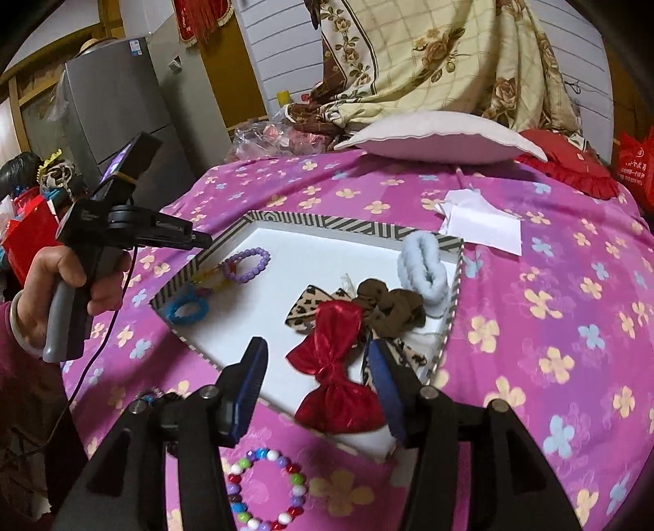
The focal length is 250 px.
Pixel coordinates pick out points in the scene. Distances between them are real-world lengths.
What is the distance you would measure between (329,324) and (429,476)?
6.29 inches

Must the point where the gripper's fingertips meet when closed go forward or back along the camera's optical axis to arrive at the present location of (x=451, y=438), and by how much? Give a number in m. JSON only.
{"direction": "back", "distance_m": 0.076}

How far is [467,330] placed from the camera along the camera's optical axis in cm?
19.4

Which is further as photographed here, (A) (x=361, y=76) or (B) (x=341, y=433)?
(A) (x=361, y=76)

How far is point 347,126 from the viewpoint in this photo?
76.4cm

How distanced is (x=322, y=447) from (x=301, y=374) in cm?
6.9

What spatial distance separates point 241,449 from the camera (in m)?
0.167

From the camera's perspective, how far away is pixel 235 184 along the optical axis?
676 mm

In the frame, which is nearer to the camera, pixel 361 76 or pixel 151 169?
pixel 361 76

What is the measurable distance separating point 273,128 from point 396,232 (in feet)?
2.874

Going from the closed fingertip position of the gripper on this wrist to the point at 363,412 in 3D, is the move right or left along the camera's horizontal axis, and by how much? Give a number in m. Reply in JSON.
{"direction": "right", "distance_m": 0.031}

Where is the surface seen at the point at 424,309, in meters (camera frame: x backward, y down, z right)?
(-0.205, 0.026, 0.096)

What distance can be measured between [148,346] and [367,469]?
1.001 ft

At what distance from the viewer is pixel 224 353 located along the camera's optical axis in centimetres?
24.4

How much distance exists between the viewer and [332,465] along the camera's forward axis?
14.7cm

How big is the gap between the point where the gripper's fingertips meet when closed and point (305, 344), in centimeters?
9.1

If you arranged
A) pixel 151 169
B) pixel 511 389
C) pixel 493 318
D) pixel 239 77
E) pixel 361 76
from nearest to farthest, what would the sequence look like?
pixel 511 389 < pixel 493 318 < pixel 361 76 < pixel 239 77 < pixel 151 169

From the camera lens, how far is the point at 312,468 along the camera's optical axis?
0.147 metres

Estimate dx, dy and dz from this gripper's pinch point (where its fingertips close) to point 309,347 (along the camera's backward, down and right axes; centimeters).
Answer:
(-8.4, 2.3, -0.7)

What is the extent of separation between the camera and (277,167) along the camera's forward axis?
69.0 centimetres

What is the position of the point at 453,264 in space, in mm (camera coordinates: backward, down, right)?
(-254, -17, 157)

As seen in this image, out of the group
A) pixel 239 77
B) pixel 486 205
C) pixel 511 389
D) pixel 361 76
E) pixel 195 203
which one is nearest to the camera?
pixel 511 389

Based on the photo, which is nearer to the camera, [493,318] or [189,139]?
[493,318]

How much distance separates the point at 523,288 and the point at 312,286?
237mm

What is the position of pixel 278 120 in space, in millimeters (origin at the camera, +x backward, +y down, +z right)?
(-890, -669, -157)

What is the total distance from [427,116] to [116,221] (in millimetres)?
546

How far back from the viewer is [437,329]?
20.6cm
